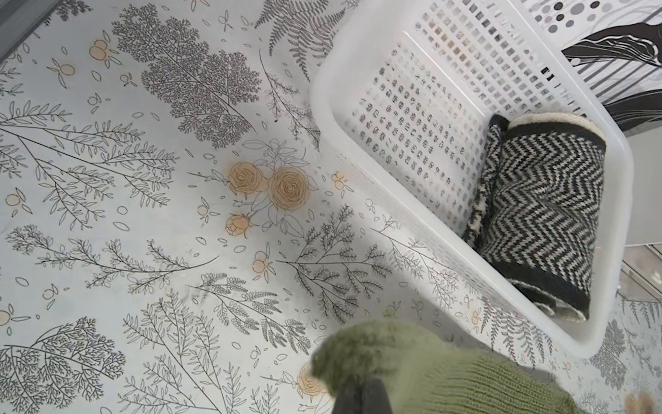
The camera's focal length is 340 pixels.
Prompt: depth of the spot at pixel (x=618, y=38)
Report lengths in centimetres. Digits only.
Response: 44.0

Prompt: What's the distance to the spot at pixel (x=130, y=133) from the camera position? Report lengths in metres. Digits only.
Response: 0.283

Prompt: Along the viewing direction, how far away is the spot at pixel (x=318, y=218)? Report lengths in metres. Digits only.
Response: 0.334

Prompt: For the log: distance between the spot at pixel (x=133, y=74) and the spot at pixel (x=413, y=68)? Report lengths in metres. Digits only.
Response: 0.291

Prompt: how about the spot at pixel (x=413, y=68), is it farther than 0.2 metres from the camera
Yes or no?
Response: Yes

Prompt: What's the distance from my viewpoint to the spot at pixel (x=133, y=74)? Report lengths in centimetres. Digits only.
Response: 28.9

